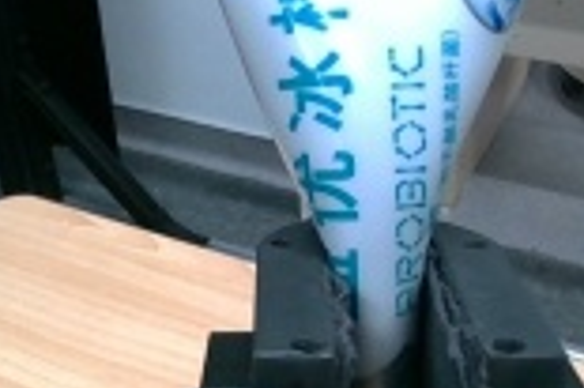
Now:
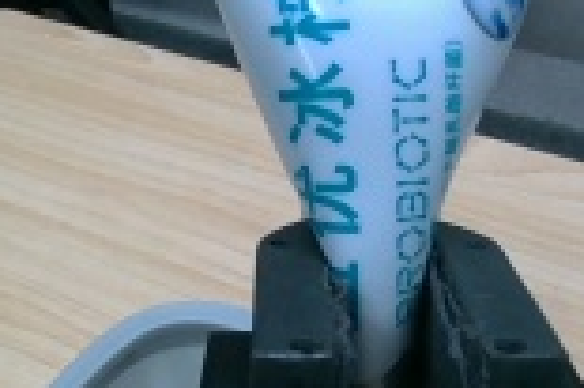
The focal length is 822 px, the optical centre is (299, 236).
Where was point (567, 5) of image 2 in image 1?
[549, 139]
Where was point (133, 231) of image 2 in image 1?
out of view
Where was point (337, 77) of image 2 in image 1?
moved
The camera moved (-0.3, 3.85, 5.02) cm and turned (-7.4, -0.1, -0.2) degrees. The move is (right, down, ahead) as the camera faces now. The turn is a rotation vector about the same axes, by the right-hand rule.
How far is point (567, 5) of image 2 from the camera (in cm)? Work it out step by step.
Same point in image 1: (549, 139)
Lens distortion: small
With the camera's turn undone = (549, 139) rotated by (7.4, 0.1, 0.2) degrees = (557, 30)
Shift in y = 30 − 5 = 25 px
Pixels from centre = 30 − 236 = -206 px
Depth = (focal length × move down − pixels from centre × move ahead) ÷ shift = (822 × 3.85 − (-206) × 5.02) ÷ 25 = (3164.7 − (-1034.12)) ÷ 25 = 4198.82 ÷ 25 = 168.0 cm
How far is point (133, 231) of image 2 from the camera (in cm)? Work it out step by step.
Same point in image 1: out of view, so can't triangulate
Depth by eye ≈ 35.1 cm
